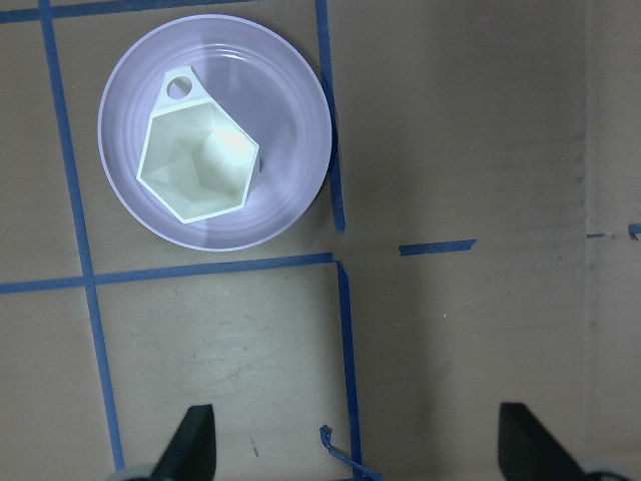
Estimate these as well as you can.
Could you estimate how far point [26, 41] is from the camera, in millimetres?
About 418 millimetres
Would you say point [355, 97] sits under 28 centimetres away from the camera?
No
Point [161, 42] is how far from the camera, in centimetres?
About 41.1 centimetres
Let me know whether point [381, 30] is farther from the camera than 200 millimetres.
Yes
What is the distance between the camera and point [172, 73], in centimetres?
About 40.1 centimetres
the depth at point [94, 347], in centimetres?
About 46.5 centimetres
